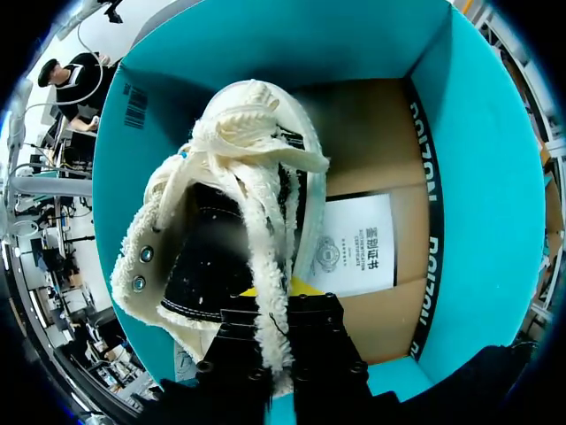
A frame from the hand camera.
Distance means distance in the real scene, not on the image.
Going straight from the point at (356,69) to the point at (364,172) covers 121 millimeters.
Depth-wise, of the point at (171,88) and the point at (410,188), the nearer is the point at (171,88).
The z-distance from the camera to the point at (228,65) is 133 millimeters.
